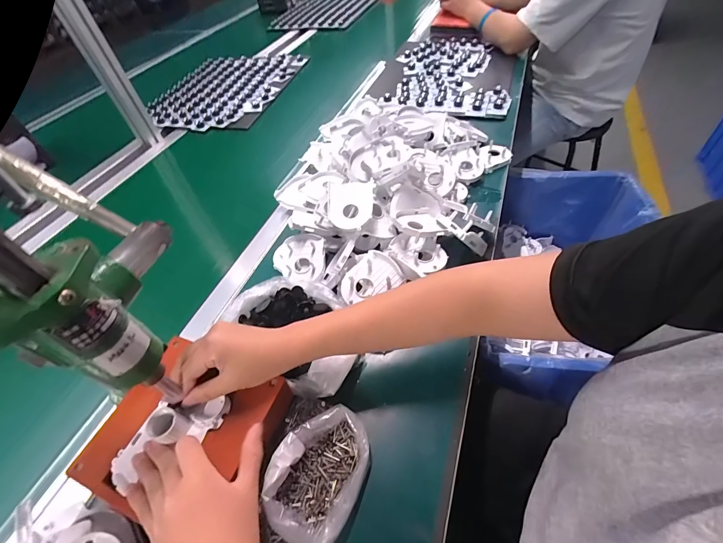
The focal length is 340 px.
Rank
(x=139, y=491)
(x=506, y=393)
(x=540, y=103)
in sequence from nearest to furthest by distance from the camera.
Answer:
(x=139, y=491), (x=506, y=393), (x=540, y=103)

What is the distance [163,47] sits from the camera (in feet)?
4.890

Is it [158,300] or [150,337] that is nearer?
[150,337]

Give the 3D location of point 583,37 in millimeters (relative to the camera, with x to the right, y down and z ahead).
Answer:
(554, -586, 853)

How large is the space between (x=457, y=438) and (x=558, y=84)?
3.584 feet

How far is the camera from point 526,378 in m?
0.551

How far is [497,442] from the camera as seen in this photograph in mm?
500

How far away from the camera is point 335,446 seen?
360 millimetres

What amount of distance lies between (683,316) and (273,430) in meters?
0.354

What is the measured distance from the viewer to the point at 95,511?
1.029 feet

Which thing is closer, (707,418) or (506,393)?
(707,418)

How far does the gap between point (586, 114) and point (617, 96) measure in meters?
0.084

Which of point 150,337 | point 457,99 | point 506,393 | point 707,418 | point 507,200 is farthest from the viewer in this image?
point 507,200

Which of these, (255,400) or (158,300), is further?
(158,300)

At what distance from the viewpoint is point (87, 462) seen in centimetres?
31.1

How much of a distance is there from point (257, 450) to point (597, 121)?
1.283m

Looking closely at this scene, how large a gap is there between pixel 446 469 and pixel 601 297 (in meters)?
0.221

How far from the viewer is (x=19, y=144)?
750 mm

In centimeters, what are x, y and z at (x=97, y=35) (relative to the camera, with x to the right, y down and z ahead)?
(-51.0, -45.6, 65.8)

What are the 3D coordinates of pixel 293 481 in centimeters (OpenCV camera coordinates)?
(-6.8, 21.1, 34.3)

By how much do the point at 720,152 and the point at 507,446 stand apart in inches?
60.02

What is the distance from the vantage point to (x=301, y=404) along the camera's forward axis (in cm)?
38.6

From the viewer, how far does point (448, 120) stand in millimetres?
696
